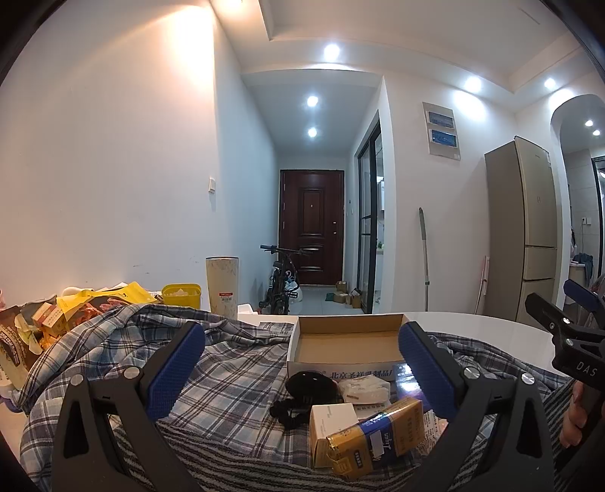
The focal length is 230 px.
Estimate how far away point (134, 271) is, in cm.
70.4
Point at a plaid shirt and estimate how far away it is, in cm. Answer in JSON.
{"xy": [227, 363], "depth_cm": 33.8}
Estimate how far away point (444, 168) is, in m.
1.503
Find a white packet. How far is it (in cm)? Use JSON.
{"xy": [365, 390], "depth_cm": 22.9}
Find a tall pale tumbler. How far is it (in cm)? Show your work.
Location: (222, 288)
Endpoints: (207, 288), (238, 288)
Apparent span = 238 - 207 = 31 px
Physical span ≈ 7.3 cm
Depth = focal length × physical span / apparent span = 230 × 7.3 / 31 = 54.2 cm
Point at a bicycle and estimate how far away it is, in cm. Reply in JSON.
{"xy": [280, 284], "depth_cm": 260.6}
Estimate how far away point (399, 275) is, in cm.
157.9
